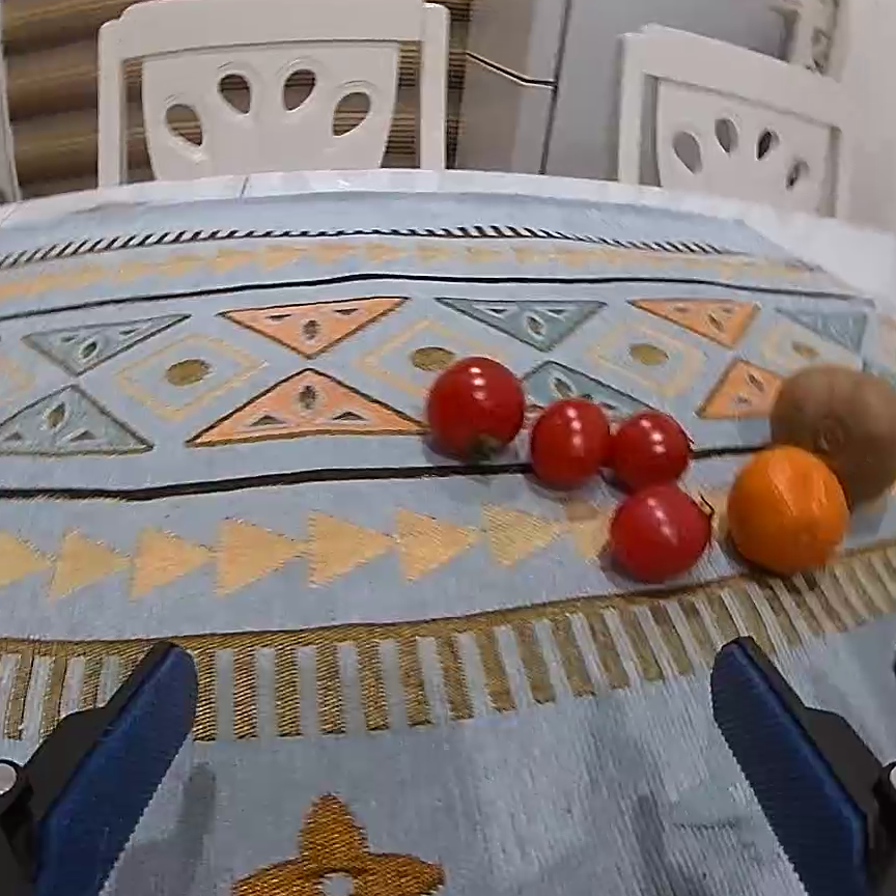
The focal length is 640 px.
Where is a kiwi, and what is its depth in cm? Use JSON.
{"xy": [843, 415], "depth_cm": 20.0}
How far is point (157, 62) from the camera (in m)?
0.509
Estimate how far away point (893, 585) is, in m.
0.191
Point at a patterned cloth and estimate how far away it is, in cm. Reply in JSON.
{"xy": [72, 443], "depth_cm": 20.4}
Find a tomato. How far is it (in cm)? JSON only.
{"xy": [475, 406], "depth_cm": 20.5}
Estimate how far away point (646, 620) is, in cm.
17.5
